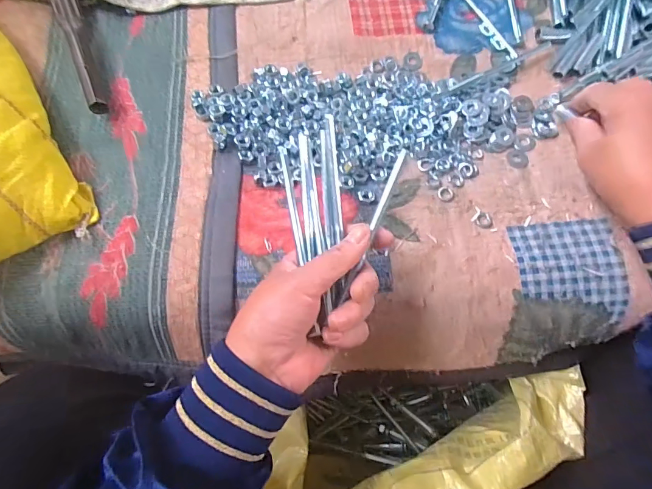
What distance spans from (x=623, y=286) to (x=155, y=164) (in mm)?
405

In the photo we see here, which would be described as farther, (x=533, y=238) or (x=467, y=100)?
(x=467, y=100)

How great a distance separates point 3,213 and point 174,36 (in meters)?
0.238

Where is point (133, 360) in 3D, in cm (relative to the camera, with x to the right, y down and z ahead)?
(-16.3, 9.8, 34.3)

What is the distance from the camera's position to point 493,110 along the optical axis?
15.20 inches

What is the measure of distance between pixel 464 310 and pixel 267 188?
7.71 inches

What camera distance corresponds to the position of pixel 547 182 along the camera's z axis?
1.210 ft

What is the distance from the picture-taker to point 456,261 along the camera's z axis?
336 millimetres

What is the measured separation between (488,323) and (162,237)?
0.277 m

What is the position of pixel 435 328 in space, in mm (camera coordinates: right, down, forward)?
(90, 68, 339)

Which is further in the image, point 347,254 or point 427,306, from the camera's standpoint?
point 427,306

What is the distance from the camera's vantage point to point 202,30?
41.4cm

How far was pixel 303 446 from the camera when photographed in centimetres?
34.1

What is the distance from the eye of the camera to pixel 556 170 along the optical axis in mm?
373

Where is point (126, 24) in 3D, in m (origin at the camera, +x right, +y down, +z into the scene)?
(-0.210, -0.232, 0.417)

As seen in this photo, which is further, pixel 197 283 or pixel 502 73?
pixel 502 73

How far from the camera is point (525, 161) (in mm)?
377

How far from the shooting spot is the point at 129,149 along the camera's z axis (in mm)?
361

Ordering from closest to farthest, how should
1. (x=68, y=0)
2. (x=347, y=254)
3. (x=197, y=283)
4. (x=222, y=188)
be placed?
1. (x=347, y=254)
2. (x=197, y=283)
3. (x=222, y=188)
4. (x=68, y=0)

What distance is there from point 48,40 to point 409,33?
36.9 cm

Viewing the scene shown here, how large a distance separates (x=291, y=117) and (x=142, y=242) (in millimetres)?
171

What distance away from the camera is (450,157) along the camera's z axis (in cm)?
37.4

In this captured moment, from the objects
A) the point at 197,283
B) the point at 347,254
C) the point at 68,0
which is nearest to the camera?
the point at 347,254
